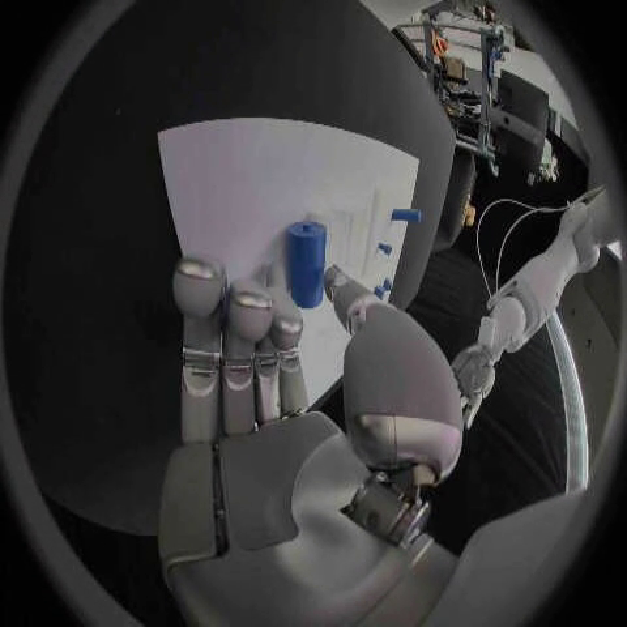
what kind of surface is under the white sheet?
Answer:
a dark tabletop
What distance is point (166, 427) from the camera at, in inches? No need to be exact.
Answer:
5
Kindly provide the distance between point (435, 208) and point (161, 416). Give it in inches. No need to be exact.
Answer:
29
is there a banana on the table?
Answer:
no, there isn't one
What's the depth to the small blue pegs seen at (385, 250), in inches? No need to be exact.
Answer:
9
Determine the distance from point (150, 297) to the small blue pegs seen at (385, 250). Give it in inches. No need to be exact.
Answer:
11
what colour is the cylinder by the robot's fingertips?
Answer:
the cylinder is blue.
